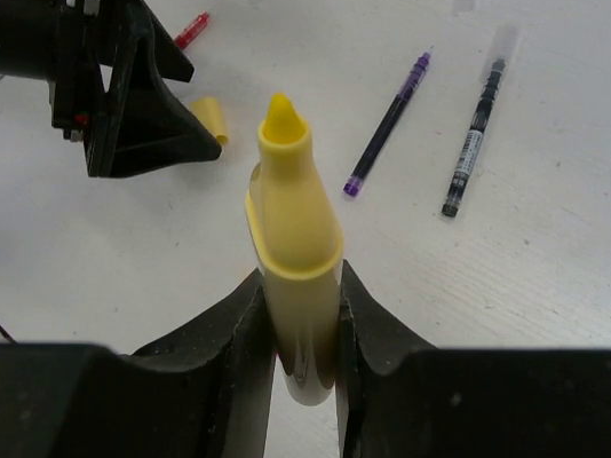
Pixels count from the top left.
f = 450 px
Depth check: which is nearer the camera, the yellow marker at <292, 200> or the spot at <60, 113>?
The yellow marker at <292, 200>
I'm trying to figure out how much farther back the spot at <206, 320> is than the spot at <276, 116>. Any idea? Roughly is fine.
About 38 mm
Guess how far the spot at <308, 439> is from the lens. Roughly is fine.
About 273 mm
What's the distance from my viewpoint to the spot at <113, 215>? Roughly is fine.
About 363 mm
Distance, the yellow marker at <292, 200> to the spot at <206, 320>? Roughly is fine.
About 43 mm
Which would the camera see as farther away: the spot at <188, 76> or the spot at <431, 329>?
The spot at <188, 76>
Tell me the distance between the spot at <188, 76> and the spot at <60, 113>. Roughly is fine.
About 126 mm
